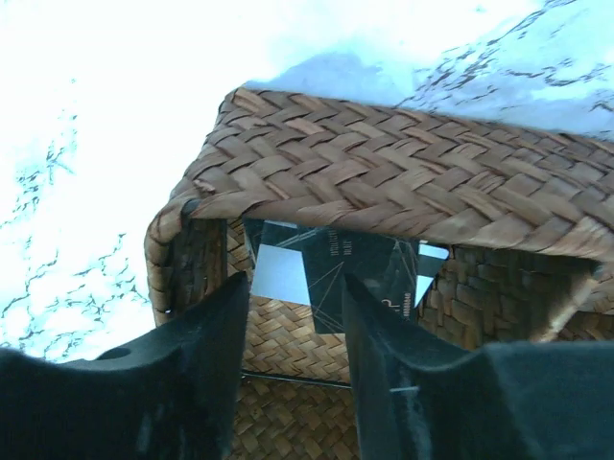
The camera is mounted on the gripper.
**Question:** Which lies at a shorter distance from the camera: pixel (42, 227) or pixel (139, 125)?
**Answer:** pixel (139, 125)

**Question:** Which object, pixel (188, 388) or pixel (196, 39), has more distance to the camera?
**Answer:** pixel (196, 39)

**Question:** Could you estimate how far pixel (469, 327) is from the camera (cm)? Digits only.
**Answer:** 15.4

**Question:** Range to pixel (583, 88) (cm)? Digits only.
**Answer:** 13.7

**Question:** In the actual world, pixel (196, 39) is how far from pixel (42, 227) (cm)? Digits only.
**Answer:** 12.9

